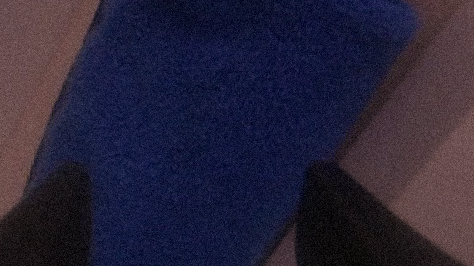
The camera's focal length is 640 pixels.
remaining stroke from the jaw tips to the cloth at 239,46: 1.3 inches
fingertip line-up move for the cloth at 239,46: 0.3 inches to the right; 1.1 inches up
